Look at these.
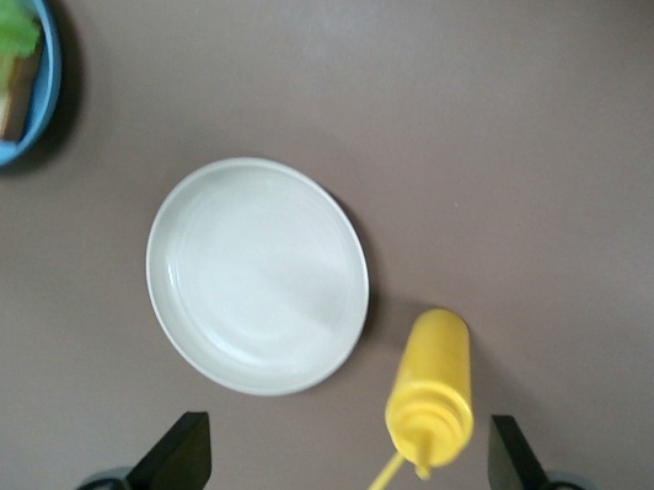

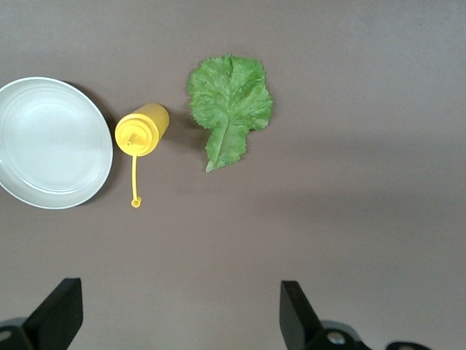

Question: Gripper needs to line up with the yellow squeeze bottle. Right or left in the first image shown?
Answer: Right

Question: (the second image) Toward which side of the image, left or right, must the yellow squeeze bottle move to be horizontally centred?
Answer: Right

